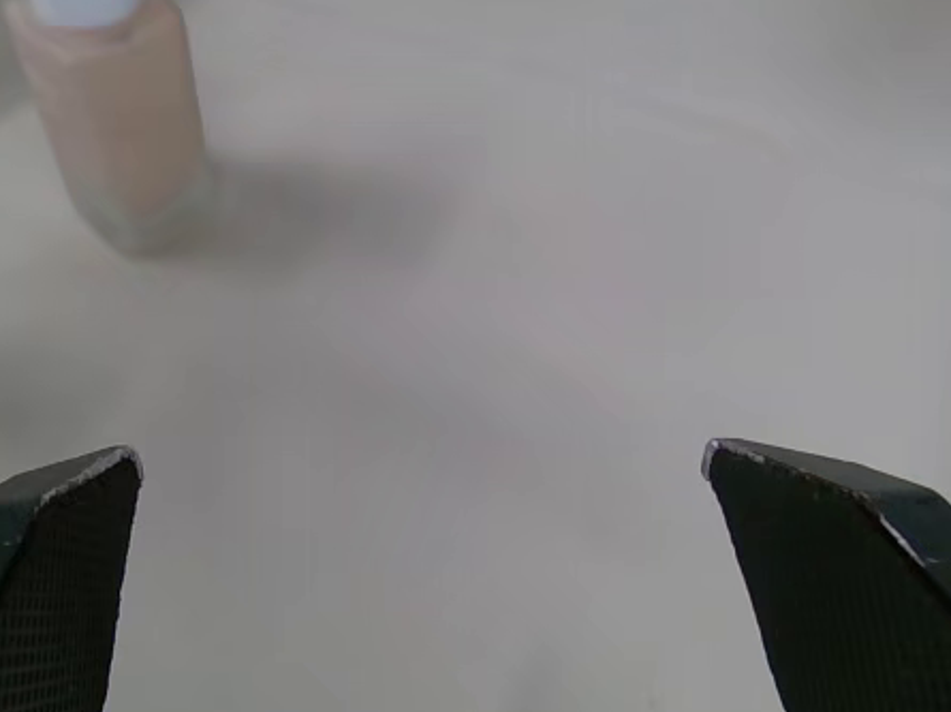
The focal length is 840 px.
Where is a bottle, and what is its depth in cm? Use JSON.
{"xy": [101, 39], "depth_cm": 18.6}
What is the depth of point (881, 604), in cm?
6.9
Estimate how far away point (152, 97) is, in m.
0.20
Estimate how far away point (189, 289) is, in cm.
21.6
